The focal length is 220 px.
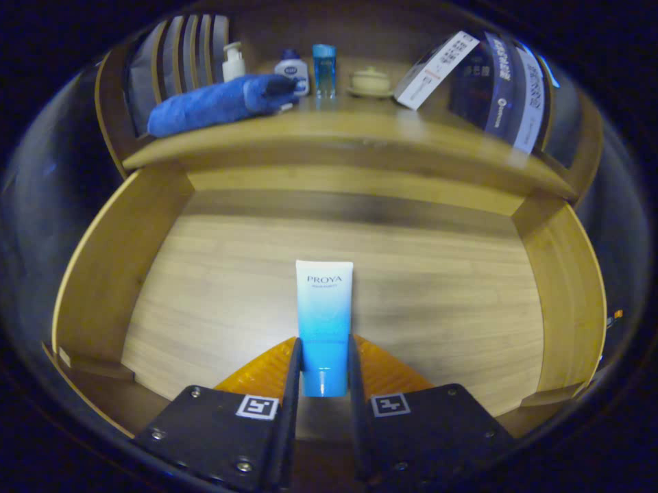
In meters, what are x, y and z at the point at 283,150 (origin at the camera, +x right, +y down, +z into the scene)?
(-0.051, -0.124, 0.227)

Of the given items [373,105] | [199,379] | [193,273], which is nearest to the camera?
[199,379]

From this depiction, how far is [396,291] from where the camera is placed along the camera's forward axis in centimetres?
20.0

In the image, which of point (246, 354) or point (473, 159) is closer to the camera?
point (473, 159)

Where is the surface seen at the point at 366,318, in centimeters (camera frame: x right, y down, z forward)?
(3.3, 7.2, 18.4)

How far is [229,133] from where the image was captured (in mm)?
165

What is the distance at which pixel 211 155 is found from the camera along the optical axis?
231 mm

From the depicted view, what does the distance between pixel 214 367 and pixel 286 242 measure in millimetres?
162

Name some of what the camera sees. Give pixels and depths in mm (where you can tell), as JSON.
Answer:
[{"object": "white-to-blue tube", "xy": [324, 308], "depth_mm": 147}, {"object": "rolled blue towel", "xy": [218, 103], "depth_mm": 155}, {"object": "leaning box", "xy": [436, 68]}, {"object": "cream lidded dish", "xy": [371, 81]}, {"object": "blue bottle", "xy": [324, 68]}, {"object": "wooden drawer", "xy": [109, 274]}]

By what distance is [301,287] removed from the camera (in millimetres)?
153

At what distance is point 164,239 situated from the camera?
238 millimetres

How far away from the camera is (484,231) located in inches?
9.64

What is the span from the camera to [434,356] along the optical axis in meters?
0.16

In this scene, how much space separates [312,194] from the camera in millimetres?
281

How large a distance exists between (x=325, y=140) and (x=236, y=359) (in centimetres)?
21.5

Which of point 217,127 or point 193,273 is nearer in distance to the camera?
point 217,127

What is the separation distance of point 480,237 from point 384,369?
0.24 m

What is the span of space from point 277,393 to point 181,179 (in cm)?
32.0
